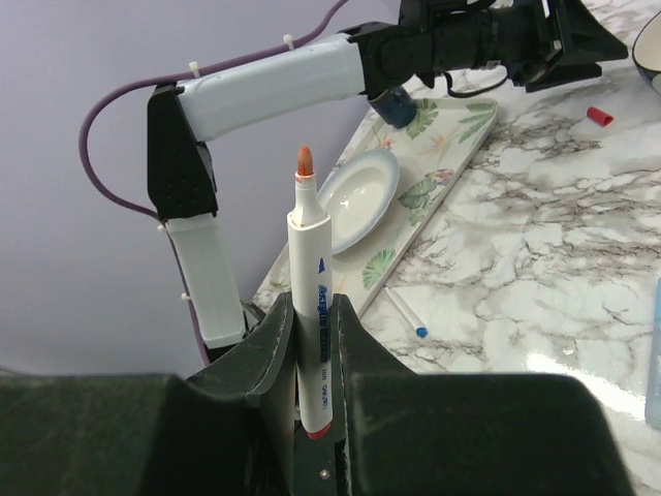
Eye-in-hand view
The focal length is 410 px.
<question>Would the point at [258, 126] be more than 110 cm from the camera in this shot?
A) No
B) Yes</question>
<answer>A</answer>
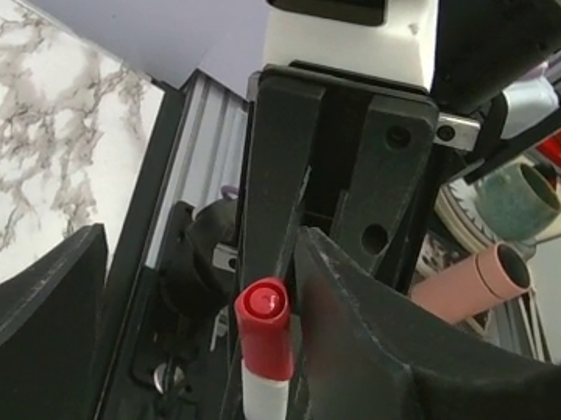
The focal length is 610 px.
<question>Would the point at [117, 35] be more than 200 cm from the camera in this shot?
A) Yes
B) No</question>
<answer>B</answer>
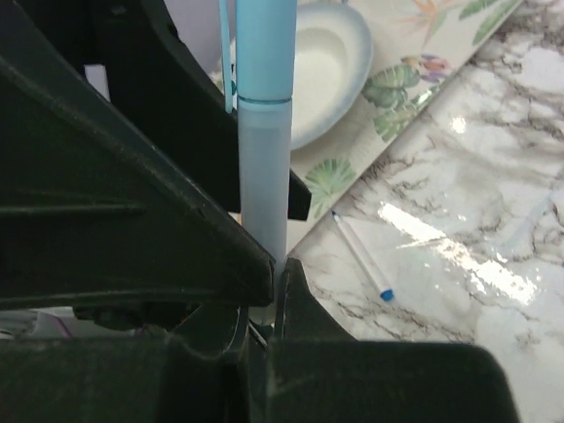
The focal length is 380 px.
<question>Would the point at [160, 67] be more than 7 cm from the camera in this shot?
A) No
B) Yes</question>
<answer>B</answer>
